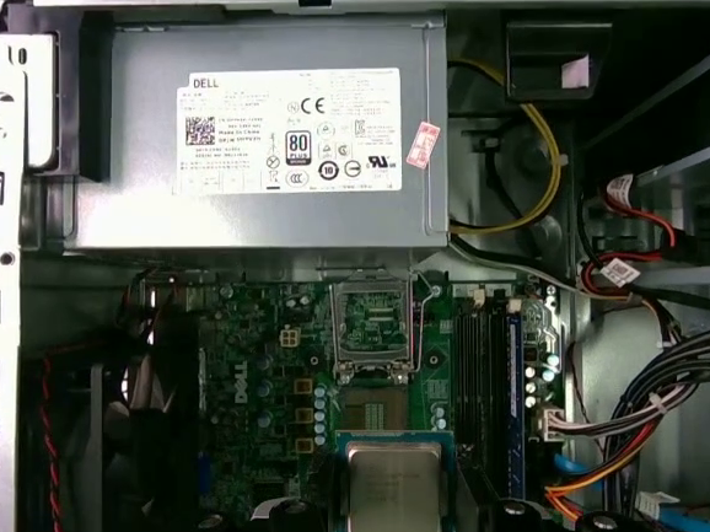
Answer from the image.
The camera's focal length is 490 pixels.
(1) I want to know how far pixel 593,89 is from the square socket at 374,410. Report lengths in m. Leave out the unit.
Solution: 0.214
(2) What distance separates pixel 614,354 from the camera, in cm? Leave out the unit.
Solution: 31.1
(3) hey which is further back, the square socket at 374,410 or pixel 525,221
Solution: square socket at 374,410
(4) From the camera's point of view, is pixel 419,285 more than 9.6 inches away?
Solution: Yes.
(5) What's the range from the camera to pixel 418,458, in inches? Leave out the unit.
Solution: 5.8
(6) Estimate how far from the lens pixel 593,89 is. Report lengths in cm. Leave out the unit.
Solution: 16.9
